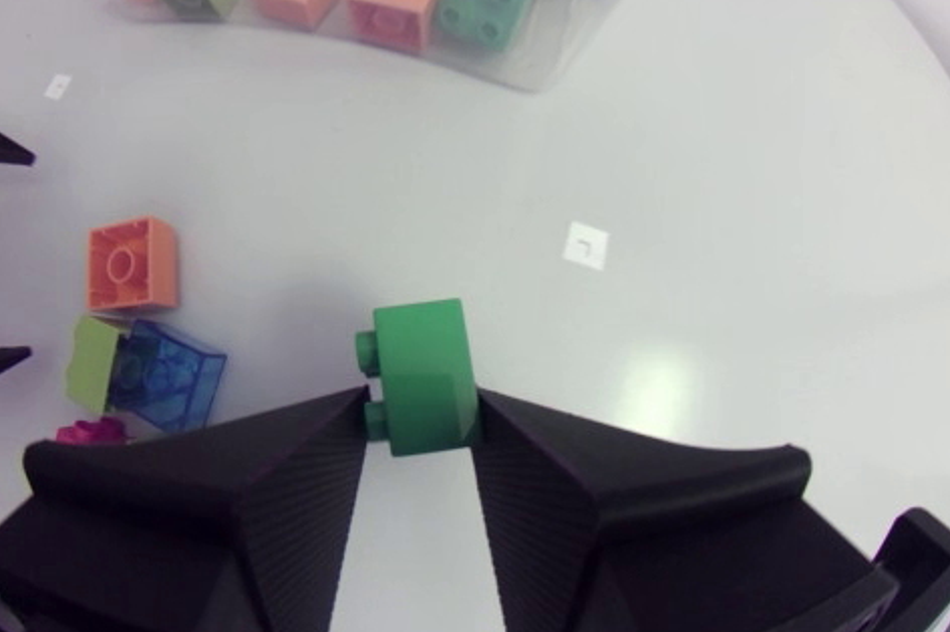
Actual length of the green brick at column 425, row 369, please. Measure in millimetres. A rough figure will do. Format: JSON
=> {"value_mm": 33}
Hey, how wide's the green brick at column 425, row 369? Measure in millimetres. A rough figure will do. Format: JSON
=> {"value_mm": 20}
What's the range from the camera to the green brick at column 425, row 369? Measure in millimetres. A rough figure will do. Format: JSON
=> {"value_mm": 98}
